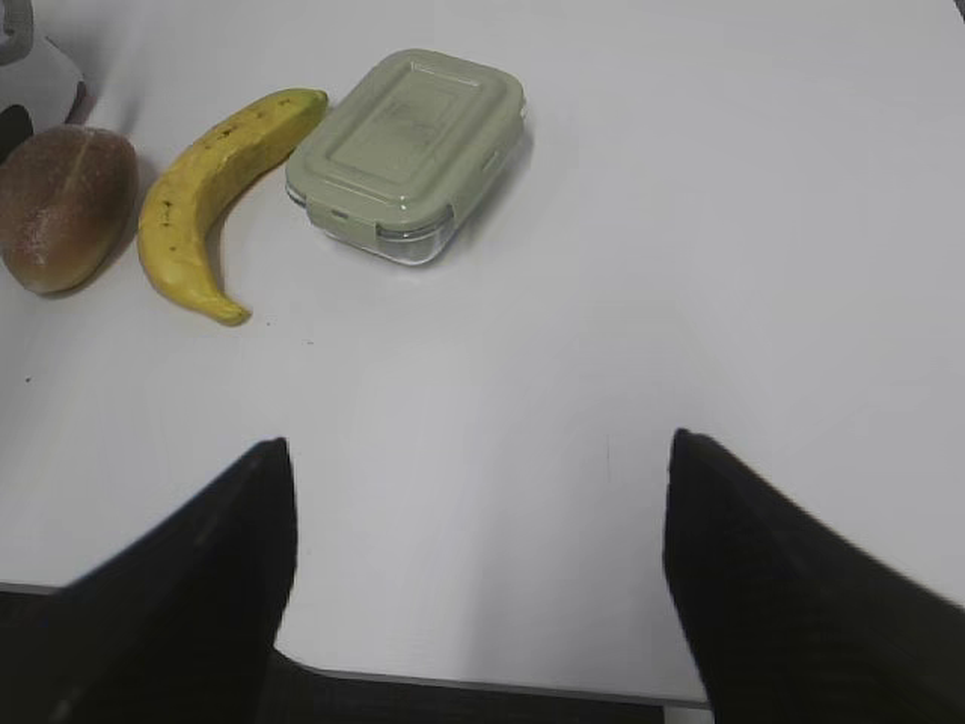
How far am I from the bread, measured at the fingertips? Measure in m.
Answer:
0.389
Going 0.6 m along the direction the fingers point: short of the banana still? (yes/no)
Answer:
no
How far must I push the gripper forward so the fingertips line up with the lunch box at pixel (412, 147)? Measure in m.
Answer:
0.325
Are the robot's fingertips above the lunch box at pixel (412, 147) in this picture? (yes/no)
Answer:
no
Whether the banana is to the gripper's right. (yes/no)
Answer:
no
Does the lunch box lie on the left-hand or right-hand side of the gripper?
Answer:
left
